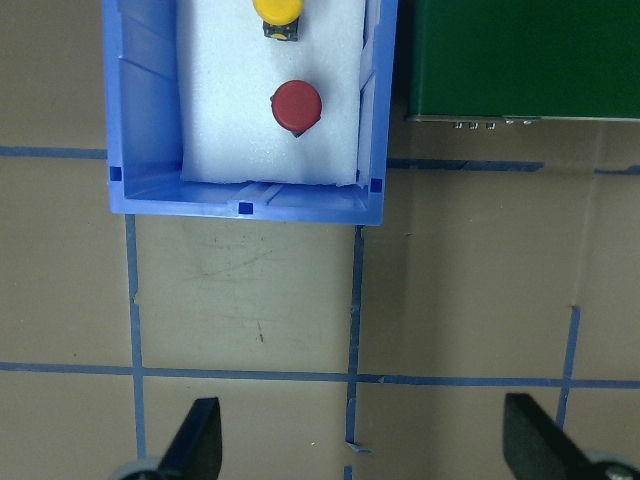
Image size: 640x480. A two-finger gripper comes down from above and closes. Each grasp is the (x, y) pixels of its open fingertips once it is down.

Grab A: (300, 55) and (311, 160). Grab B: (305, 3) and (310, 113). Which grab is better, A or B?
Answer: A

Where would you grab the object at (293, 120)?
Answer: [[268, 129], [328, 87]]

